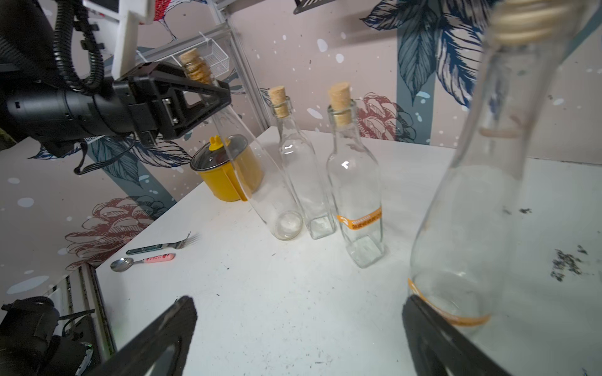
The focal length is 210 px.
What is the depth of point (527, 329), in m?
0.251
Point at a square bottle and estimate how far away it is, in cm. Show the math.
Pixel: (355, 182)
Opposite edges: (326, 177), (379, 173)
Apparent size = √((379 - 326)² + (177 - 173)²) = 53 px
Actual size ≈ 6.5 cm
Distance from the camera = focal length · actual size / apparent size = 210 · 6.5 / 53 = 25.8 cm
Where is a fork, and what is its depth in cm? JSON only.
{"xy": [163, 248], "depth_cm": 54.0}
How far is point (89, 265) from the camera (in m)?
0.600
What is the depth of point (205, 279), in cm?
43.9
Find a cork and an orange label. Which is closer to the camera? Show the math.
Cork: pixel (195, 67), depth ≈ 23.8 cm
Orange label: pixel (361, 219), depth ≈ 28.5 cm
Compare the depths: 23.8 < 28.5
Closer to the camera: cork
